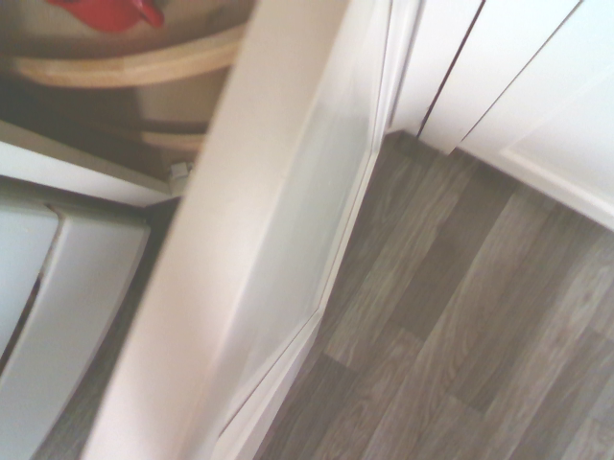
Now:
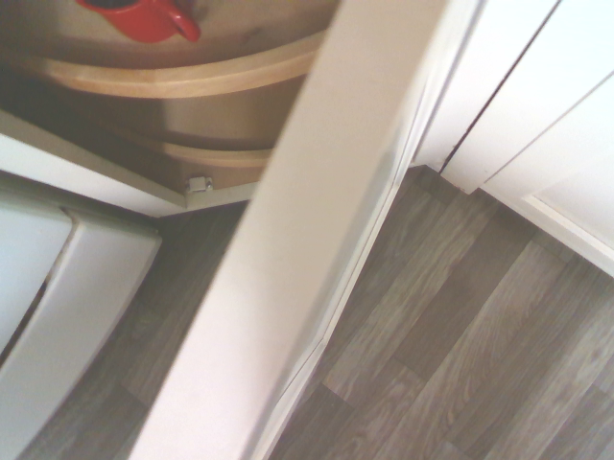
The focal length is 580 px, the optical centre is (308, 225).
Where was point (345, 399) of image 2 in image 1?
[348, 365]
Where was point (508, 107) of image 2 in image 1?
[475, 62]
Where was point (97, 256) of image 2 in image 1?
[88, 250]
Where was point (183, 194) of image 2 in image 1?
[166, 181]
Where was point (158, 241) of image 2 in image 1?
[147, 230]
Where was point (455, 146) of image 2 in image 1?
[429, 107]
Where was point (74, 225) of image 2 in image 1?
[60, 220]
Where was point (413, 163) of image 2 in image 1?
[389, 128]
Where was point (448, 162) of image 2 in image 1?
[424, 124]
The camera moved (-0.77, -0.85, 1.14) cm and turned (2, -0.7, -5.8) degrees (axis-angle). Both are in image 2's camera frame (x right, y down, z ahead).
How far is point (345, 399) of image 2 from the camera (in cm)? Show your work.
Same point in image 1: (348, 365)
Lens distortion: small
With the camera's turn undone = (348, 365) rotated by (-2, 0.7, 5.8) degrees = (340, 390)
Shift in y = 390 - 399 = -9 px, too small to triangulate
Depth ~ 89.5 cm
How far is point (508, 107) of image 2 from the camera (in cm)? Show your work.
Same point in image 1: (475, 62)
Lens distortion: small
With the camera's turn undone = (475, 62) rotated by (-2, 0.7, 5.8) degrees = (496, 101)
Shift in x = 496 - 508 = -12 px
Pixels from centre = 496 - 308 = 188 px
Depth = (focal length * move right - pixels from centre * move ahead) / shift = (580 * (-0.77) - 188 * 1.14) / (-12) = (-446.6 - 214.32) / (-12) = -660.92 / (-12) = 55.1 cm
